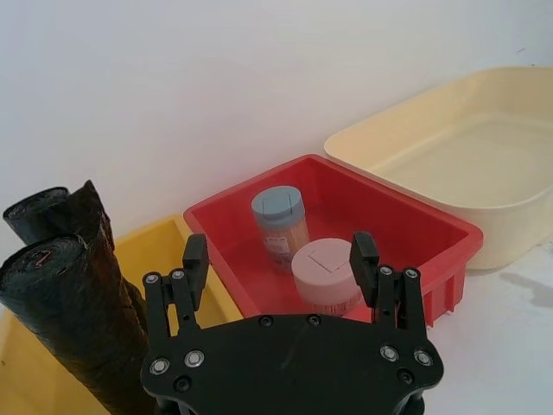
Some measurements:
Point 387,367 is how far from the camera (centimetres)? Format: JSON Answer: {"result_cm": 10}
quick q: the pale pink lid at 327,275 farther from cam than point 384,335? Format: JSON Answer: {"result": true}
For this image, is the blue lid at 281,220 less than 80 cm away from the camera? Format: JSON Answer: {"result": true}
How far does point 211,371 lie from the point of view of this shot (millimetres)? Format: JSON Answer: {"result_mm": 95}
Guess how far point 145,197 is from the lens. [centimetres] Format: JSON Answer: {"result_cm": 43}
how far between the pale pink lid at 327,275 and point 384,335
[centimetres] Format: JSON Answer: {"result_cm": 13}
